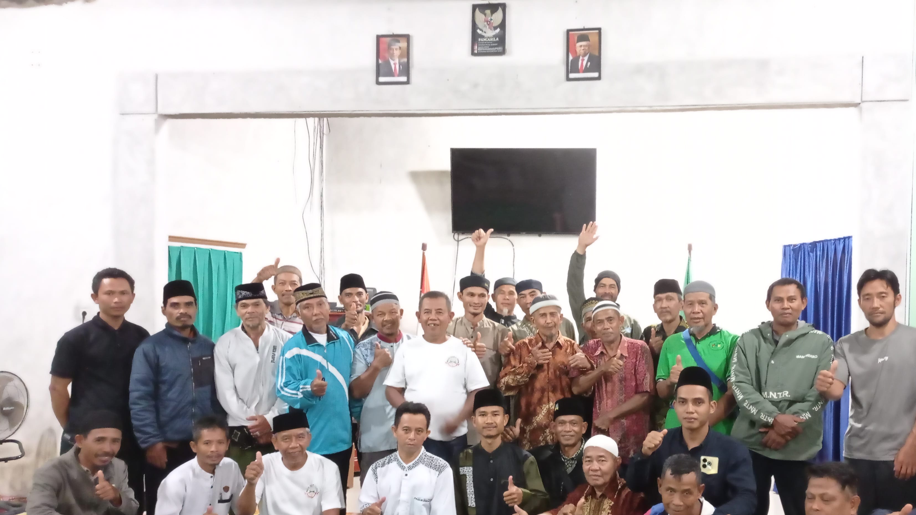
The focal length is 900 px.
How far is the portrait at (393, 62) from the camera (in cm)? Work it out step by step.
Edge pixels: (393, 34), (393, 84)
Real size ≈ 34.7 cm
Size in pixels = 84 − 34 = 50 px
Distance from the camera = focal length × real size ÷ size in pixels = 900 × 34.7 ÷ 50 = 624.6 cm
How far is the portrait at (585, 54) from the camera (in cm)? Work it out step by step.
Edge pixels: (583, 28), (583, 80)
Real size ≈ 35.5 cm
Size in pixels = 80 − 28 = 52 px
Distance from the camera = focal length × real size ÷ size in pixels = 900 × 35.5 ÷ 52 = 614.4 cm
